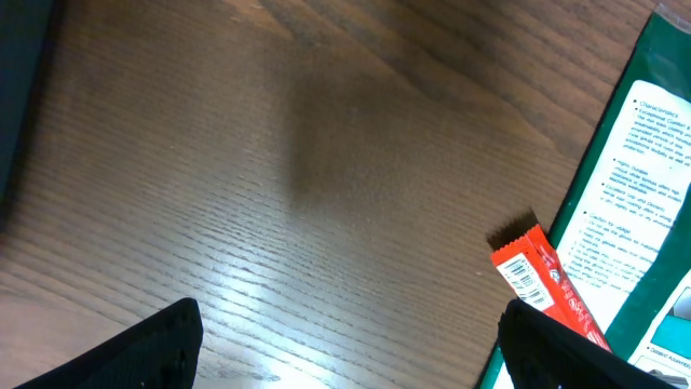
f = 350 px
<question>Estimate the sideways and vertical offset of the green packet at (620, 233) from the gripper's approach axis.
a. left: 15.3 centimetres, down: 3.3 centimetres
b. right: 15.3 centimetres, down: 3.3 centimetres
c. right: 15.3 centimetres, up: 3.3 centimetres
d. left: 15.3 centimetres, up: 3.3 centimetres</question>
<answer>b.</answer>
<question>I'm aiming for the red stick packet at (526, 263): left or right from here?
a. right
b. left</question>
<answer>a.</answer>
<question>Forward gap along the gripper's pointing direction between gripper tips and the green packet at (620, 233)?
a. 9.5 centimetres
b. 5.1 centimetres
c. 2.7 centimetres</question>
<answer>a.</answer>
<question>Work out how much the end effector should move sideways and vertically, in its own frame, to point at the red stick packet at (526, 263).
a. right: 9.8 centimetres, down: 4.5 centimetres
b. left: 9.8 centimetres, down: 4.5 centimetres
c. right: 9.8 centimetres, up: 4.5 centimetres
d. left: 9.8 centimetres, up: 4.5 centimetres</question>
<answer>a.</answer>
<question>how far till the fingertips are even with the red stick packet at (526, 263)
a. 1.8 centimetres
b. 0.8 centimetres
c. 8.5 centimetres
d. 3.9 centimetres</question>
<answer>c.</answer>
